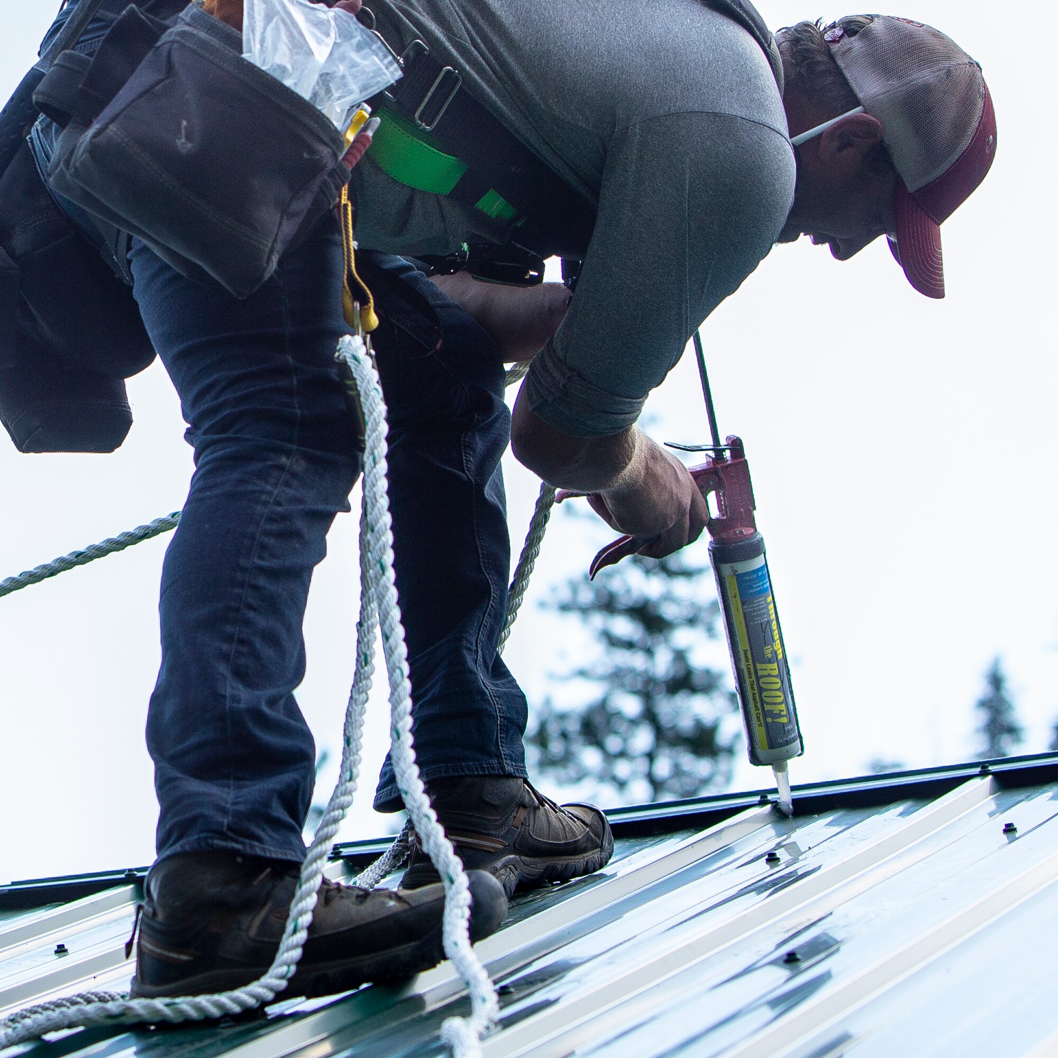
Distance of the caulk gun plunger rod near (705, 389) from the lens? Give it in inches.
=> It's about 78.9 inches away.
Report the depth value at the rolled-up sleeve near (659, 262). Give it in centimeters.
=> The camera is 146.5 centimeters from the rolled-up sleeve near (659, 262).
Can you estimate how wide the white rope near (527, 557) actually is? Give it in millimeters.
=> Roughly 14 millimeters.
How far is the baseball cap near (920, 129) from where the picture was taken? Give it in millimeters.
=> Close to 1651 millimeters.
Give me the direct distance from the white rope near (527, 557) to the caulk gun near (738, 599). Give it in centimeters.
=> They're about 23.4 centimeters apart.
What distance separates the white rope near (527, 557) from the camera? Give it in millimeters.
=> Approximately 1919 millimeters.
